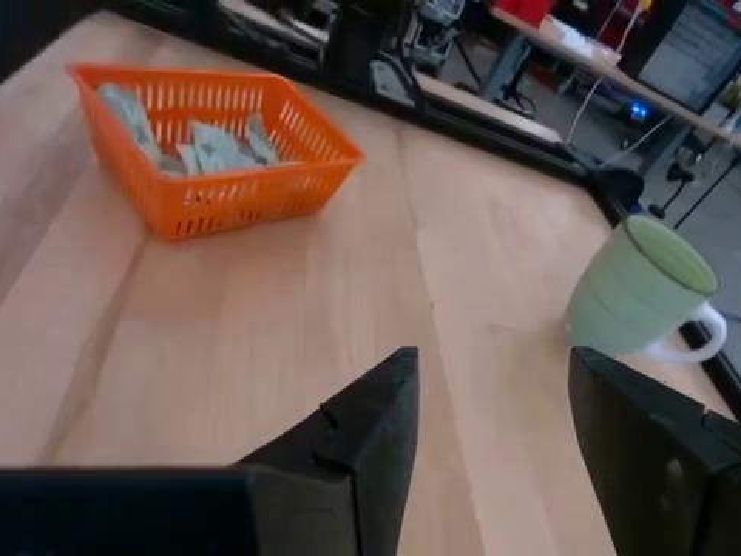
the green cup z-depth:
35.6 centimetres
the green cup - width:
9.5 centimetres
